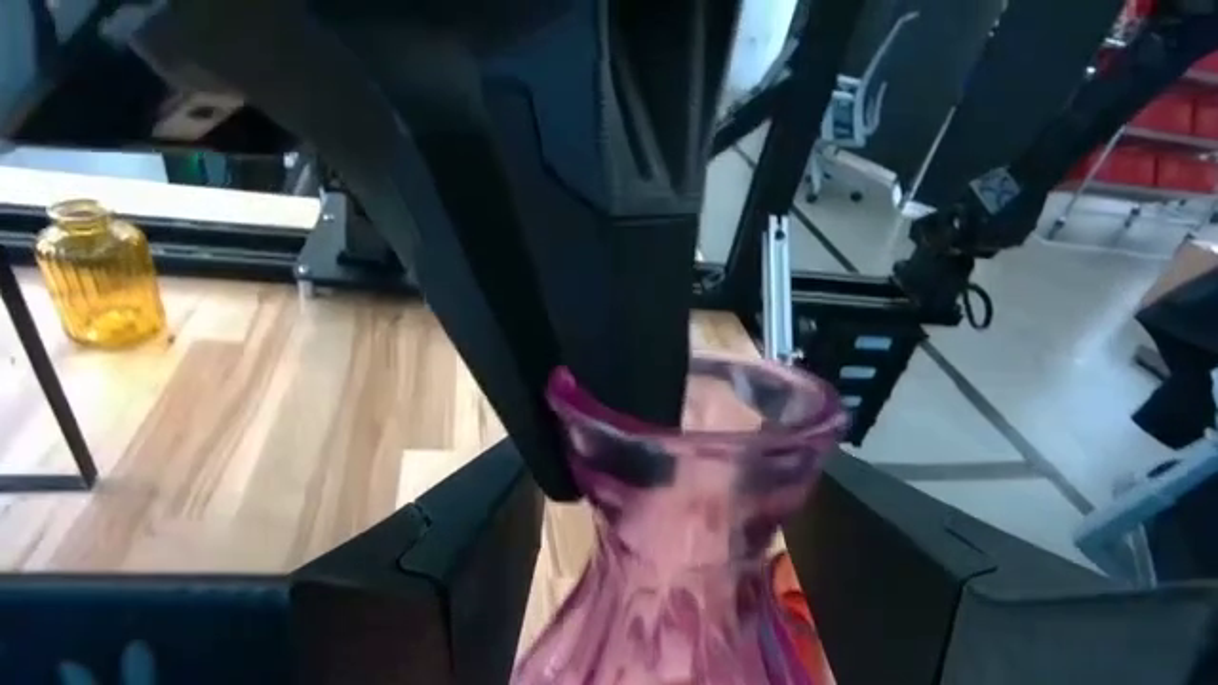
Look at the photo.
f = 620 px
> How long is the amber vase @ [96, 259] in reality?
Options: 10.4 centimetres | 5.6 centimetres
10.4 centimetres
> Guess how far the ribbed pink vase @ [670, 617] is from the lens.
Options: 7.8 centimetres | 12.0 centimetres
7.8 centimetres
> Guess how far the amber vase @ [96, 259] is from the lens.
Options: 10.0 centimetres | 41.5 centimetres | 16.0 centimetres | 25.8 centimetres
41.5 centimetres
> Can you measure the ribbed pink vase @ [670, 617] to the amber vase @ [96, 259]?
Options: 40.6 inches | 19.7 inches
19.7 inches
